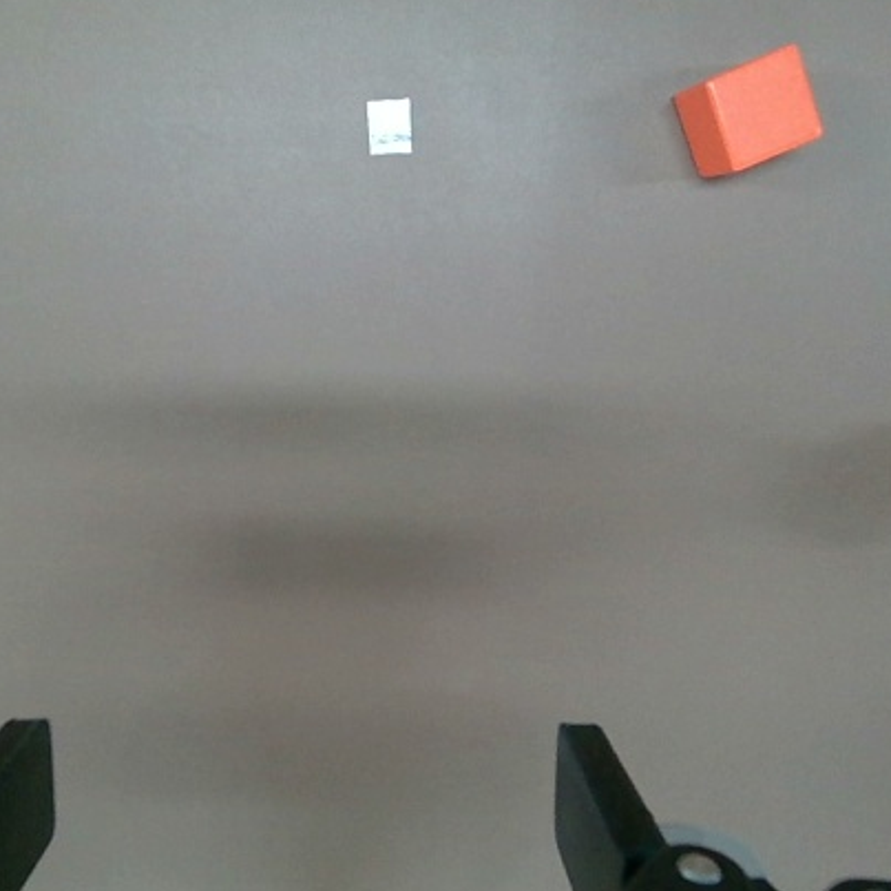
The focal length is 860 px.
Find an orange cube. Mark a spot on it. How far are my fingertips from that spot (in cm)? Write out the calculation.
Where the fingertips would meet: at (306, 742), depth: about 16.4 cm
Orange cube: at (743, 116), depth: about 43.7 cm
Forward = object depth - fingertip depth = 43.7 - 16.4 = 27.3 cm
Right of the fingertips: about 20.7 cm
Down from the fingertips: about -21.8 cm
Straight-line distance = sqrt(forward^2 + right^2 + down^2) = sqrt(27.3^2 + 20.7^2 + (-21.8)^2) = 40.6 cm
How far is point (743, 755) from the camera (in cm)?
56.6
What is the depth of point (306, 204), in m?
0.495
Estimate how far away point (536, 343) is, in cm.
51.1
